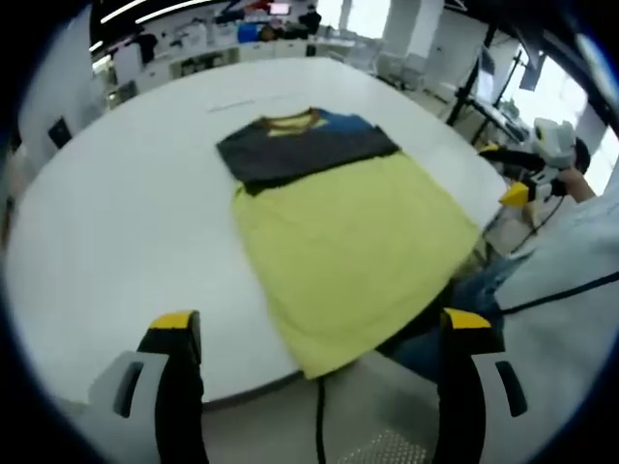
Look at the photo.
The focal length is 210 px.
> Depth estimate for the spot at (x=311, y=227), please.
About 0.257 m from the camera.
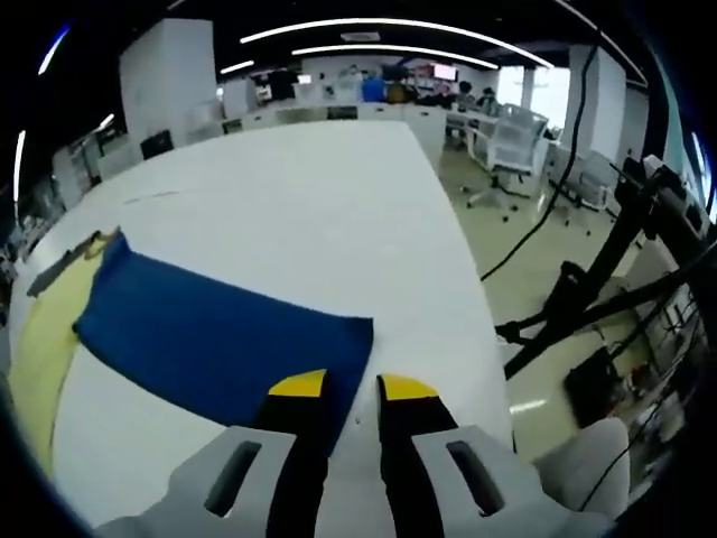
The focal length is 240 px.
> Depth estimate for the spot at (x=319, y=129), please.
About 0.644 m from the camera.
